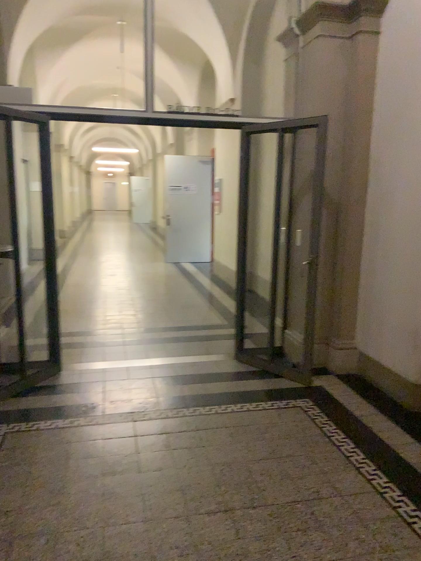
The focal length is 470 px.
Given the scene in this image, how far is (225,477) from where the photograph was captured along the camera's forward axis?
2.55 m

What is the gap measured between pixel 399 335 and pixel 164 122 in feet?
8.37

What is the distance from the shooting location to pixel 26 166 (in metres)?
3.54

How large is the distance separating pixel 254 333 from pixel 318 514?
2232 mm

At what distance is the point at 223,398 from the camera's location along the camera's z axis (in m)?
3.53

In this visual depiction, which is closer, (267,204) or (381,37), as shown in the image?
(381,37)

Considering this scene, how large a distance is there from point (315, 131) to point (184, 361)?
7.48 feet

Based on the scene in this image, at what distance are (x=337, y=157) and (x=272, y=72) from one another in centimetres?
160

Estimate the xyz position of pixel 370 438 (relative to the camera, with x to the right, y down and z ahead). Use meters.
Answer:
(1.02, 1.04, 2.96)

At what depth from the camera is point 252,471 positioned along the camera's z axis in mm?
2609

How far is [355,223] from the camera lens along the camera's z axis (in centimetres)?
392

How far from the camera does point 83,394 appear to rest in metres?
3.55

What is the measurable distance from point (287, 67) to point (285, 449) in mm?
3388

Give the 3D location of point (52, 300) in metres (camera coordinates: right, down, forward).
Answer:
(-1.34, 0.22, 3.99)

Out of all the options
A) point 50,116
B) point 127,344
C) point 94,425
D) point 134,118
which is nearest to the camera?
point 94,425

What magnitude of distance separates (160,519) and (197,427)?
89 cm

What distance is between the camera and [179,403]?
3439 mm

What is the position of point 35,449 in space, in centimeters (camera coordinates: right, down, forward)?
(-104, 104, 278)

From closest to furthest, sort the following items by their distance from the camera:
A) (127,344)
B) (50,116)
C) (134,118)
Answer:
(50,116) → (134,118) → (127,344)

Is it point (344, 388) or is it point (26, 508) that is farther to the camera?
point (344, 388)

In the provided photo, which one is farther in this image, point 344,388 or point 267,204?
point 267,204

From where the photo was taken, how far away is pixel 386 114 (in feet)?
11.9

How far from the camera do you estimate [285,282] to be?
4.46 metres
